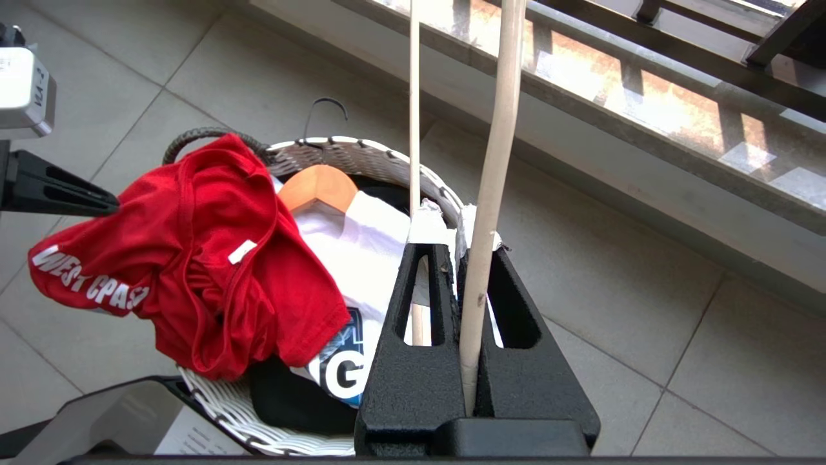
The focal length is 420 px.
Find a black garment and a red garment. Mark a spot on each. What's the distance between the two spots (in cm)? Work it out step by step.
Black garment: at (293, 405), depth ≈ 44.8 cm
Red garment: at (139, 262), depth ≈ 40.8 cm
Difference in the image plane ≈ 21.0 cm
Depth difference = 44.8 − 40.8 = 4.0 cm
Total distance = √(difference in the image plane² + depth difference²) = √(21.0² + 4.0²) = 21.4 cm
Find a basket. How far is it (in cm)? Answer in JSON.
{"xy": [362, 157], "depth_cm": 50.0}
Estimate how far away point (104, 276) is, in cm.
41.0
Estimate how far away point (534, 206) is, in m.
0.782
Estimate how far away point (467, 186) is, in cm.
81.1
